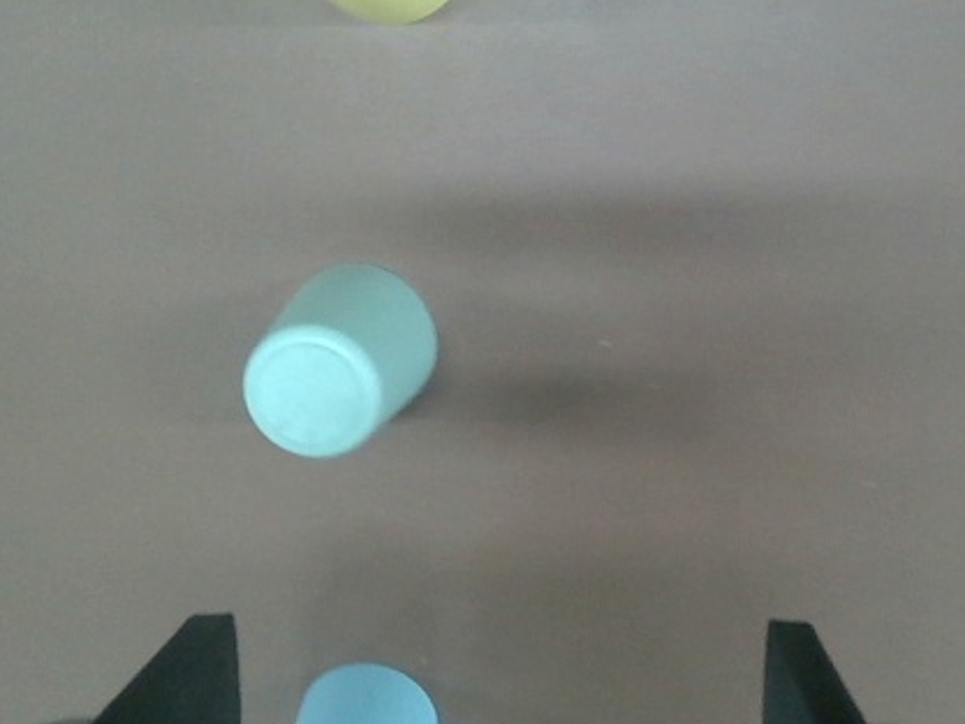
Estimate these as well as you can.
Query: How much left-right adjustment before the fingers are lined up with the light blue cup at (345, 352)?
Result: left: 0.076 m
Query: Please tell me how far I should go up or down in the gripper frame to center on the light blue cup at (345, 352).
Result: up: 0.023 m
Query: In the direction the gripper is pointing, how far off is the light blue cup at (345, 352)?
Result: approx. 0.194 m
